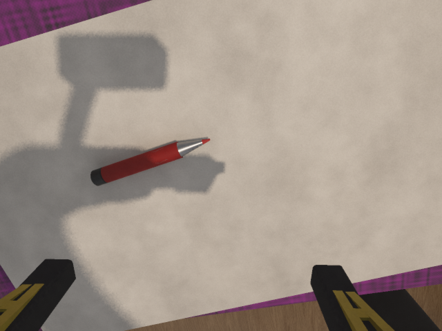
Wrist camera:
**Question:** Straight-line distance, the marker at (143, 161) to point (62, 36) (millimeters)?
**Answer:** 101 millimeters

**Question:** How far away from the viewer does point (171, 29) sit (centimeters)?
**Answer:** 18.4 centimeters

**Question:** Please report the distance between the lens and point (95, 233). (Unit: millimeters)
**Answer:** 235 millimeters

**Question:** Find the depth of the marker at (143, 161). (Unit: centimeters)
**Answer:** 20.1 centimeters

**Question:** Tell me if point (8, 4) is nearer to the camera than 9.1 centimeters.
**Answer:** nope

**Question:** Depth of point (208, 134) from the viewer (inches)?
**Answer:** 8.2 inches

